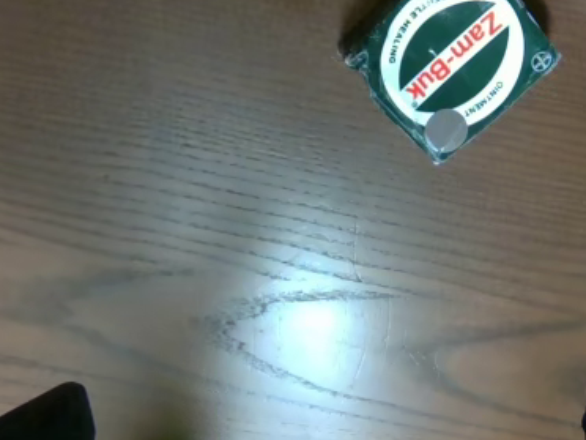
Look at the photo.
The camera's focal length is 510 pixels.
> depth from camera for the Zam-Buk tin @ (452, 46)
19.2 centimeters.
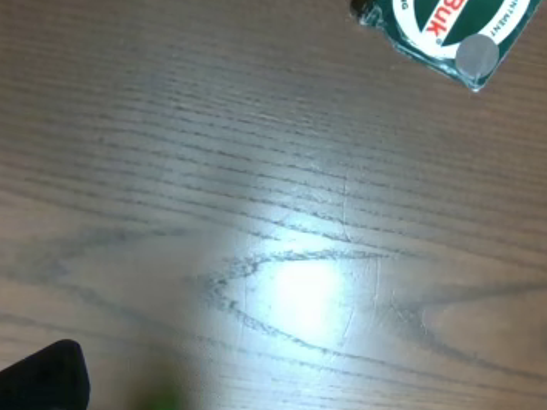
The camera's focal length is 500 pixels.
> depth from camera for the green Zam-Buk tin @ (464, 0)
18.4 centimeters.
